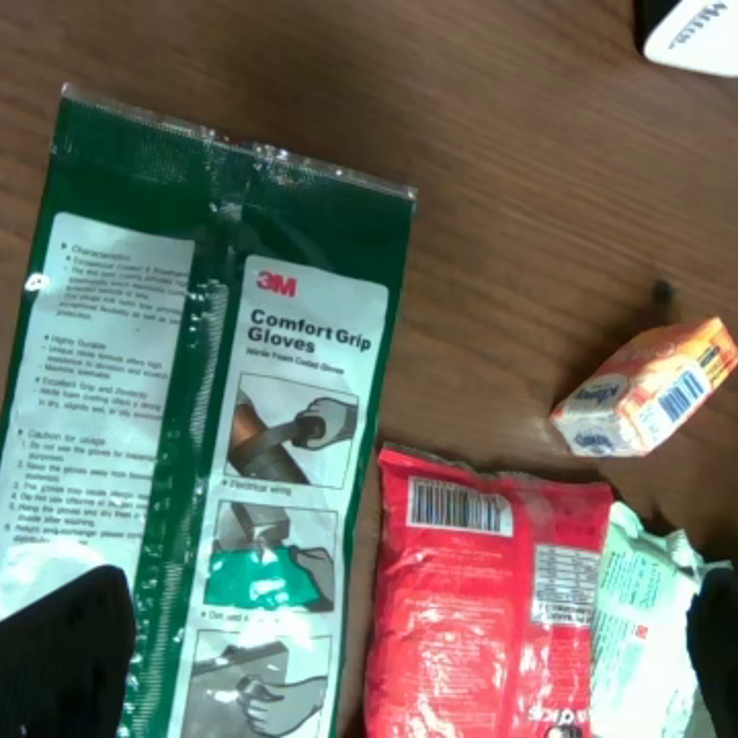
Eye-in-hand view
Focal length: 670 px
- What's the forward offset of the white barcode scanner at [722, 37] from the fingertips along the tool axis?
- Approximately 30.5 centimetres.
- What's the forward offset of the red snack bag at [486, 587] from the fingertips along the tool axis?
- Approximately 12.6 centimetres.
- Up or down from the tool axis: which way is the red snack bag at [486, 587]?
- You'd move down.
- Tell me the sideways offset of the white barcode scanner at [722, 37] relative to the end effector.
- Maybe 16.1 centimetres to the right.
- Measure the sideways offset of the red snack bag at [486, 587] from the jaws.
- Should be 3.2 centimetres to the right.
